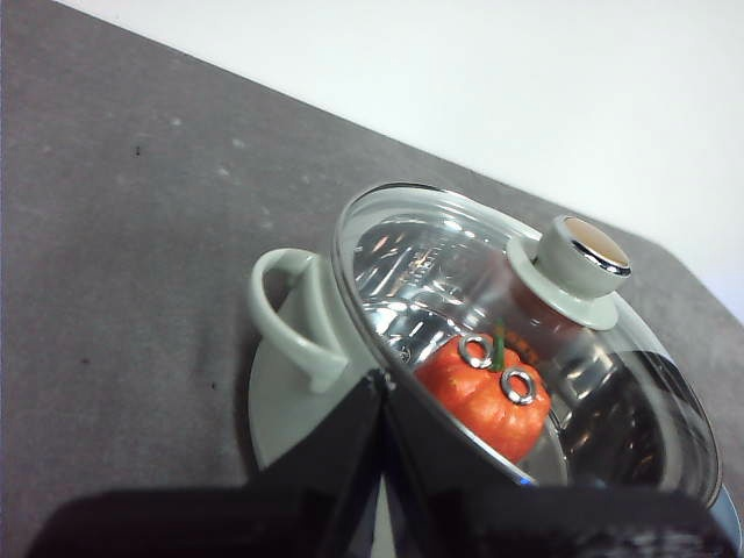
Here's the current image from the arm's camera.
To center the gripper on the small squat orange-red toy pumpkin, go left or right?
right
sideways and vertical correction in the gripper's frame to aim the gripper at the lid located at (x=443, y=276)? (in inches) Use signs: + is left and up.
-1.8, -2.4
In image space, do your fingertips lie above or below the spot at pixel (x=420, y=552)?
above
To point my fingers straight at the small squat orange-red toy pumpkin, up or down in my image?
down
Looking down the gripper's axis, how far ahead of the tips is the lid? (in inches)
9.6
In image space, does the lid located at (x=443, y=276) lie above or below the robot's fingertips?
above
